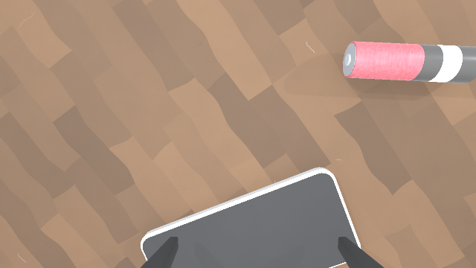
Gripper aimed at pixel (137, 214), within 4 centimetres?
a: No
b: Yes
a

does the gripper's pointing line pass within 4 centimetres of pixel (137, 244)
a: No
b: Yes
a

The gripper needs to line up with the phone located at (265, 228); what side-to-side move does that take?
0.6 centimetres to the right.

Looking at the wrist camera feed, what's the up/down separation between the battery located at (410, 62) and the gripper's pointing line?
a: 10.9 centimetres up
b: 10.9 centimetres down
a

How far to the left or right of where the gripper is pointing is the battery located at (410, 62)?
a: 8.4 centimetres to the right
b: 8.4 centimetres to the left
a

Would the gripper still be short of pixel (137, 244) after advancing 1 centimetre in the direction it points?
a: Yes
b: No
a

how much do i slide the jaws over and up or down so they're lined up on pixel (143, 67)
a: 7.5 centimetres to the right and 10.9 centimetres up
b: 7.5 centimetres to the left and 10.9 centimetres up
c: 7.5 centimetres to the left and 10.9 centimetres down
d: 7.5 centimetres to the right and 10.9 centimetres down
b

